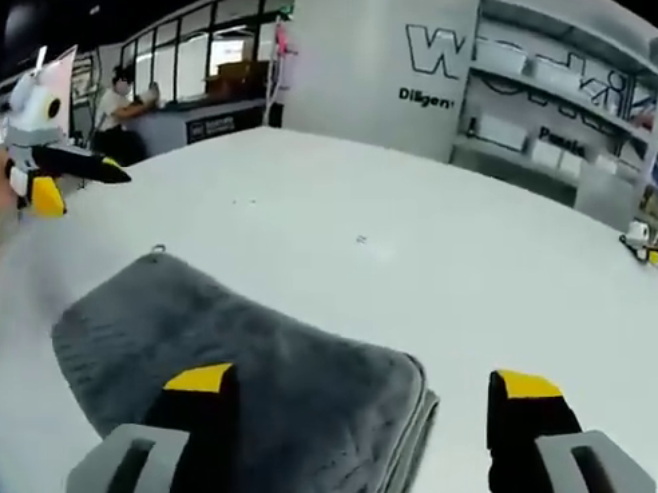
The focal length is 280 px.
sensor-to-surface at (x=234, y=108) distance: 225cm.
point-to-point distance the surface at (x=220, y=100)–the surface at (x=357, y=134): 134cm.
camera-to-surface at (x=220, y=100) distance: 220cm.
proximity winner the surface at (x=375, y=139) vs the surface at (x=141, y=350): The surface at (x=141, y=350).
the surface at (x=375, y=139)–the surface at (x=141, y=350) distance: 262cm.
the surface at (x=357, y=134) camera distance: 253cm.
